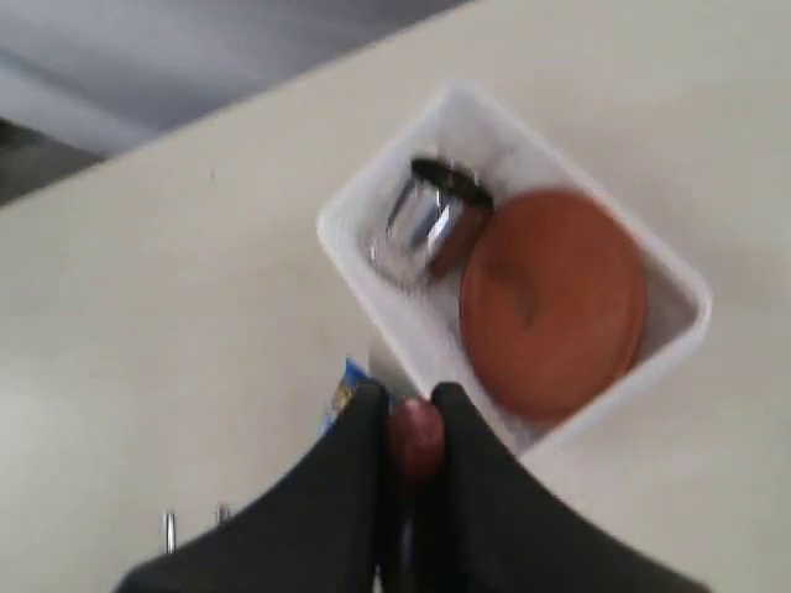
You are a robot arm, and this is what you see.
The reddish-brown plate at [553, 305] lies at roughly 36.0 cm from the camera.
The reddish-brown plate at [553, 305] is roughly 12.7 cm across.
